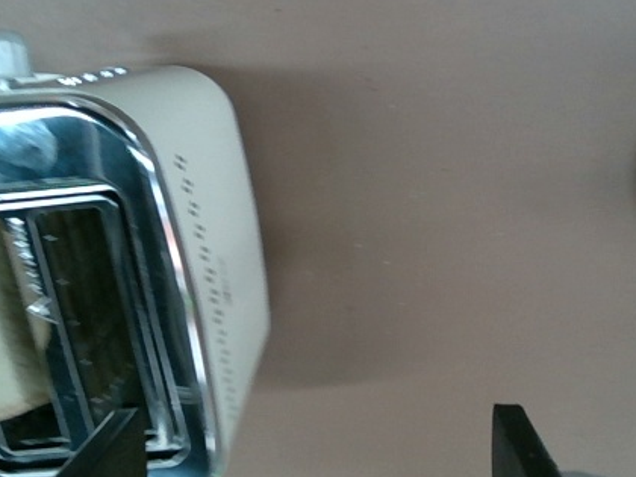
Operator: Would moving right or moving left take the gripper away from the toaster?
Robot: Right.
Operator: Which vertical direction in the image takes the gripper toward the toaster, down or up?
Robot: Up.
